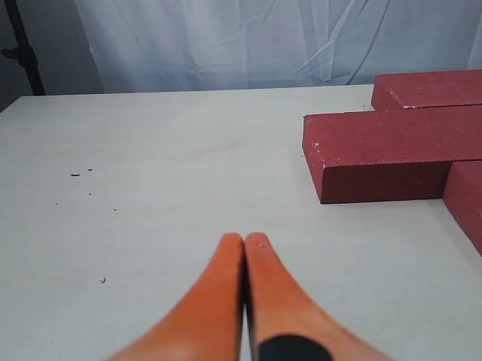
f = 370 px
[request] Camera distance of the brick at <377, 156>? No need to be exact. Use a full sentence.
[reply] The distance from the camera to the brick at <377, 156> is 381 mm.
[request] Lateral shift needed to align the end effector with the brick at <377, 156>? No need to be exact. Use a full sentence.
[reply] Seen from the wrist camera, the brick at <377, 156> is offset from the fingertips by 139 mm right.
